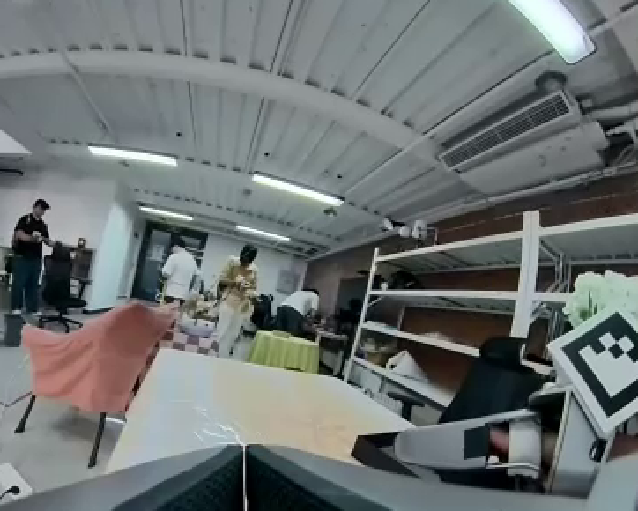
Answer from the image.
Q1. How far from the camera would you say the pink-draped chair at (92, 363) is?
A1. Around 80.6cm

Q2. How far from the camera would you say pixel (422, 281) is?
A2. Around 346.7cm

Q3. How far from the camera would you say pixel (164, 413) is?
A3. Around 29.6cm

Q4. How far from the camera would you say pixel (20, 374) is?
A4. Around 106.0cm

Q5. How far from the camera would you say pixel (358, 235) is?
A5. Around 551.4cm

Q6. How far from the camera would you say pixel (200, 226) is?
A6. Around 518.3cm

